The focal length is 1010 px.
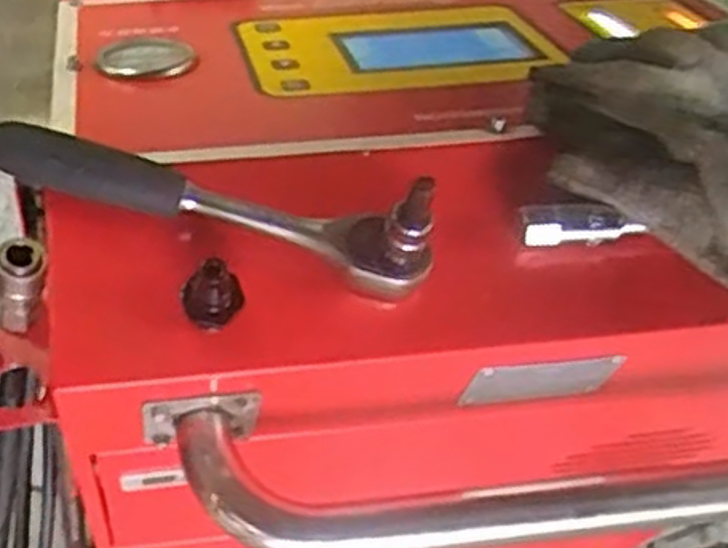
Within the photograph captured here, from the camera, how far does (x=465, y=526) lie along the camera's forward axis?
0.42 metres

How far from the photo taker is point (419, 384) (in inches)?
17.28

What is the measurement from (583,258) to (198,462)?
0.607 feet

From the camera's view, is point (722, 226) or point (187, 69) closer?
point (722, 226)

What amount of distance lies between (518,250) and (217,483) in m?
0.16

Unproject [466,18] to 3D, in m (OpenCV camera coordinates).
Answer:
(0.061, -0.156, 0.618)

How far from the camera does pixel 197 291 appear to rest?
38.2cm

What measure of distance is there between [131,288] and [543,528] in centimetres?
19.4

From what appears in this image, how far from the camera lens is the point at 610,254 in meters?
0.45

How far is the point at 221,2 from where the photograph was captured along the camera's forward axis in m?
0.64

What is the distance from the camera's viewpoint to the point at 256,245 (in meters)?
0.42

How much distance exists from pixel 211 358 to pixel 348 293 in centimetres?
6.4

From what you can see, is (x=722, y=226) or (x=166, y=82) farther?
(x=166, y=82)

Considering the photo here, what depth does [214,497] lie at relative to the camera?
414 millimetres

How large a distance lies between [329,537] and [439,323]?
0.314 feet

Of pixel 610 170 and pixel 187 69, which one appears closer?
pixel 610 170

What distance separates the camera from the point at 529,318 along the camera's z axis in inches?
16.89

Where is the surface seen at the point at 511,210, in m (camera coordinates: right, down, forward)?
(0.063, -0.028, 0.452)

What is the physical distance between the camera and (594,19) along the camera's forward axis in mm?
611

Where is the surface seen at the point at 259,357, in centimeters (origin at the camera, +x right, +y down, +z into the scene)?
(-4.2, 3.2, 39.8)

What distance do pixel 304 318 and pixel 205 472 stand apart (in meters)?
0.08
